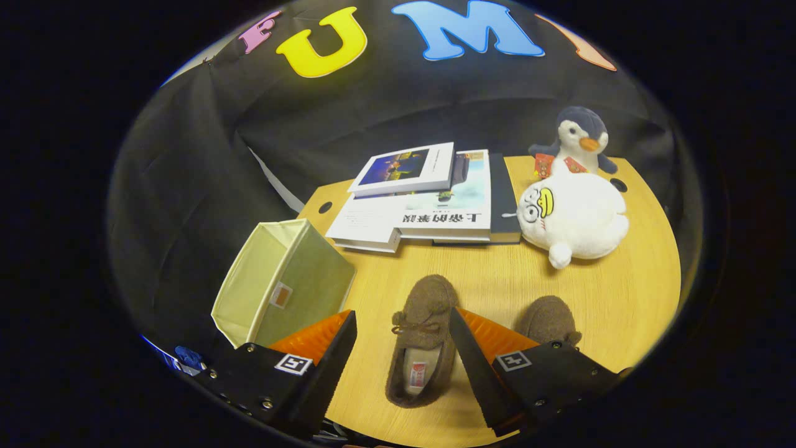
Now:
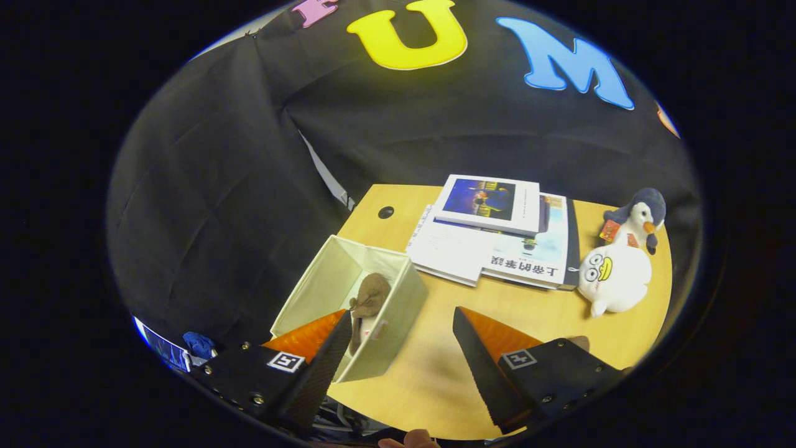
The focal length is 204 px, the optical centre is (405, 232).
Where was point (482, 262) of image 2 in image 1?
[395, 223]
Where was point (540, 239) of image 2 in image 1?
[457, 189]
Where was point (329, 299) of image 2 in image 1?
[262, 282]
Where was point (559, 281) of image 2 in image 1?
[486, 226]
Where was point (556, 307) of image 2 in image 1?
[503, 265]
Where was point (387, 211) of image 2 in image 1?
[326, 206]
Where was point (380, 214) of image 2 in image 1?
[321, 210]
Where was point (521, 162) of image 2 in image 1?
[442, 133]
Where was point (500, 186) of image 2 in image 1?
[413, 154]
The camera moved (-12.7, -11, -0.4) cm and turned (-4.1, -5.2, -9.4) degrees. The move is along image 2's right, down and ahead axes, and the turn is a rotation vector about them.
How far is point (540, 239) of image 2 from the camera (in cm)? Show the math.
Same point in image 1: (457, 189)
Lens distortion: too large to triangulate
Estimated depth ≈ 34.5 cm
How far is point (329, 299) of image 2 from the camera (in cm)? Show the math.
Same point in image 1: (262, 282)
Lens distortion: too large to triangulate
Estimated depth ≈ 40.6 cm
